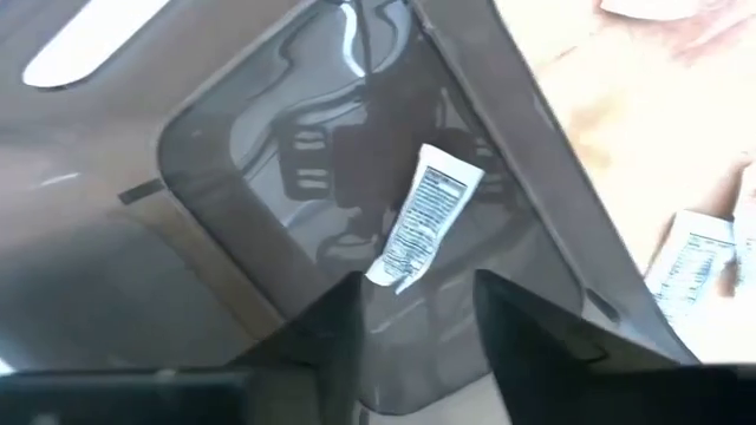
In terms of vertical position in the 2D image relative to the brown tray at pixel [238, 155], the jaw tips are further down.
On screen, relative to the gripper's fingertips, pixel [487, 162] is higher.
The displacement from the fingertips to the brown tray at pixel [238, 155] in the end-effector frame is 6.7 centimetres left, 2.6 centimetres up and 5.5 centimetres forward.
